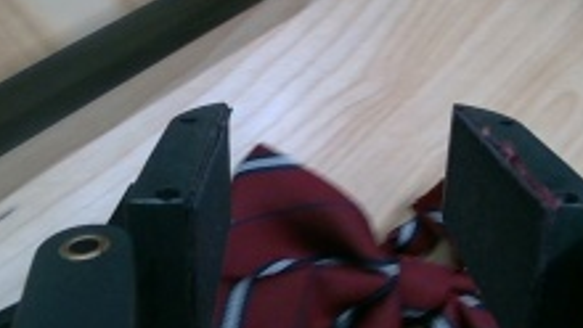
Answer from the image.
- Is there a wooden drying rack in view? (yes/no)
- No
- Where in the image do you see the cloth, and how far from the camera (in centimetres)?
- <319, 318>, 16.0 cm
